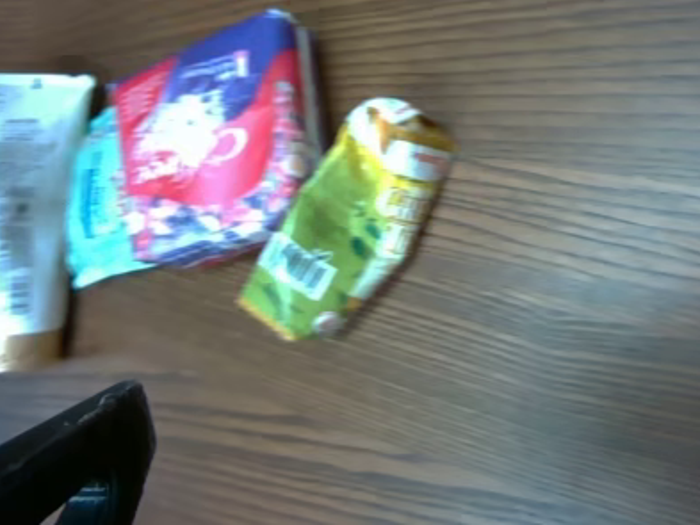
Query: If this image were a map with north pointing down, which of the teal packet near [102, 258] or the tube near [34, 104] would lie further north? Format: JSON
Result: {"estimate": "the teal packet"}
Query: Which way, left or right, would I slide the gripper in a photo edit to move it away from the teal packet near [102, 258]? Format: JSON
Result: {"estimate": "right"}
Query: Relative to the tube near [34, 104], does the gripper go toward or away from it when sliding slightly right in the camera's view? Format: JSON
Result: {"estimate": "away from"}
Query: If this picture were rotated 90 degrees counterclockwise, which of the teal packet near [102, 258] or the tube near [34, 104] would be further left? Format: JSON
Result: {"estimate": "the tube"}
